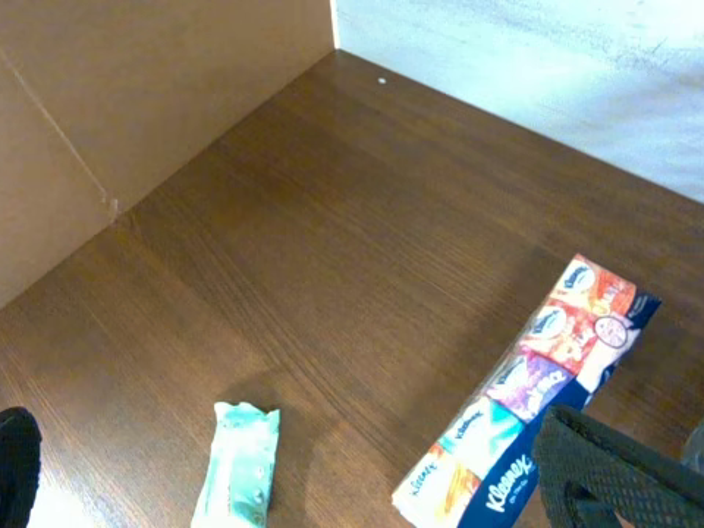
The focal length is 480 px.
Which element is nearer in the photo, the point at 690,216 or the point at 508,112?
the point at 690,216

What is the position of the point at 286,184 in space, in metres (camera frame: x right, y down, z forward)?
(-0.083, -0.101, 0.597)

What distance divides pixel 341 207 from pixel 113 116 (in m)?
0.279

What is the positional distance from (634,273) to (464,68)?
0.314 metres

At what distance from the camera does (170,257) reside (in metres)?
0.549

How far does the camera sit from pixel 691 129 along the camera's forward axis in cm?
49.1

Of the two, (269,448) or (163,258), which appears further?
(163,258)

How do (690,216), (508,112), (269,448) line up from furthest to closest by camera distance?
1. (508,112)
2. (690,216)
3. (269,448)

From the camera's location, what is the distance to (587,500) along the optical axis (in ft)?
0.280

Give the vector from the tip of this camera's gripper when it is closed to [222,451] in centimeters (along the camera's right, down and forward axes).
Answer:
(-9.8, 12.1, 29.1)

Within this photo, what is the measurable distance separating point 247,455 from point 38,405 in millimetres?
247

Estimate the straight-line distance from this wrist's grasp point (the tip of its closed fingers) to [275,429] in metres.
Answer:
0.335

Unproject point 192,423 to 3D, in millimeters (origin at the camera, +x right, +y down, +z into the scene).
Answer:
(-152, 152, 440)

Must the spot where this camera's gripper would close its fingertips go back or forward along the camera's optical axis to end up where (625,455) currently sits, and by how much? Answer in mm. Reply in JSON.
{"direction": "back", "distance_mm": 19}

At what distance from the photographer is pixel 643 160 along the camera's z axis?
1.782 ft

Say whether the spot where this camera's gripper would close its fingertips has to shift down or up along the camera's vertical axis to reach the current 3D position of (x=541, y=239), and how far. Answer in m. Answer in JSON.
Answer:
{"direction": "up", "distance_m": 0.060}

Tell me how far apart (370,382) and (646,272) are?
0.292m

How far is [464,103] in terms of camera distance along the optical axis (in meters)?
0.649

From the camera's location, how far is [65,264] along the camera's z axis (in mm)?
557

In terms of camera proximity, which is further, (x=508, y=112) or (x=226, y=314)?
(x=508, y=112)

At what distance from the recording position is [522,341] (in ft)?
1.339

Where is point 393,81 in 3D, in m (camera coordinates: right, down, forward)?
(0.058, -0.261, 0.688)

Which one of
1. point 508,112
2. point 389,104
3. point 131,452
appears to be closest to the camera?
point 131,452

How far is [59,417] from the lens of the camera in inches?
17.78

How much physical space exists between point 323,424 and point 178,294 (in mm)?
222

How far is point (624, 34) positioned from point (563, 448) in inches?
19.91

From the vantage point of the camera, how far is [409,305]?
0.493 metres
